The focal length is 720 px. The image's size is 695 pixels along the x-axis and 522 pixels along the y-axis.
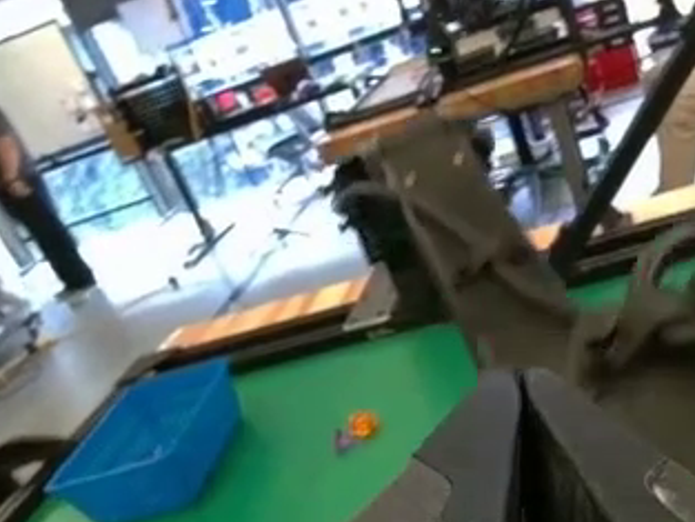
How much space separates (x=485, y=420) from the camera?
8.3 cm

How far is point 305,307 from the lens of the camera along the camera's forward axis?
898 millimetres

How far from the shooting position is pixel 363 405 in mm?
630

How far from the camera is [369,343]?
0.741 meters

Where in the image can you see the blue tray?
(154, 436)

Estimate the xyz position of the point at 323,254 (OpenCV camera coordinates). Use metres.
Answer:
(-0.113, -0.033, 3.789)

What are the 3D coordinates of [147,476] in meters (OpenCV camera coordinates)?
(-0.153, 0.168, 0.582)

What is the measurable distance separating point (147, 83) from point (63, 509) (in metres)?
3.639

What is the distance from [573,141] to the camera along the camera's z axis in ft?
6.528

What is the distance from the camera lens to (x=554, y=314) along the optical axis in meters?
0.266

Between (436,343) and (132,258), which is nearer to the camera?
(436,343)

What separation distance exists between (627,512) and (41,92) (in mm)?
4931

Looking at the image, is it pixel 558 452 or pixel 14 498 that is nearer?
pixel 558 452

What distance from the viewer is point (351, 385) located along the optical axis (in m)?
0.674

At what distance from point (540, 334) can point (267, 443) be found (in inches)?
16.52

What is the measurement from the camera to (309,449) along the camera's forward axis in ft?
1.963

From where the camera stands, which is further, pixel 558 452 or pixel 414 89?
pixel 414 89

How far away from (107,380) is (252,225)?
145.8 centimetres
